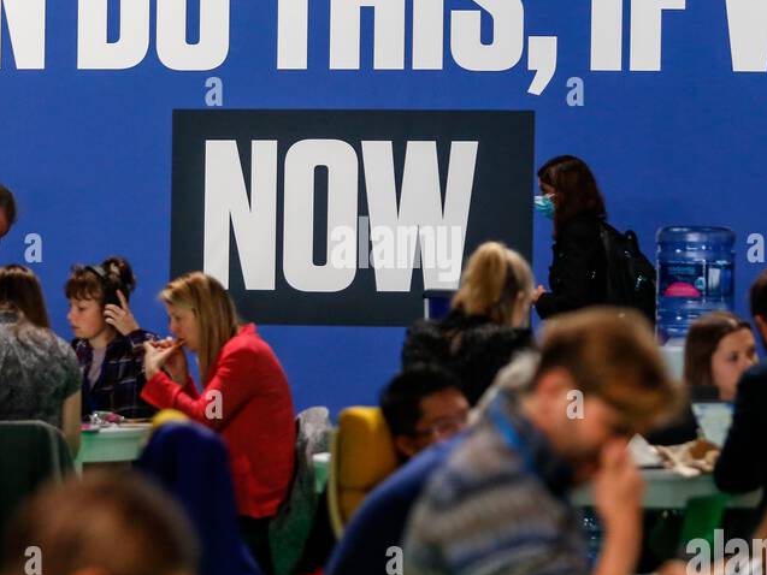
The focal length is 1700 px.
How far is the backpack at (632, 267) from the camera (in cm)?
643.8
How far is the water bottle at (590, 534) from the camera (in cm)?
496.9
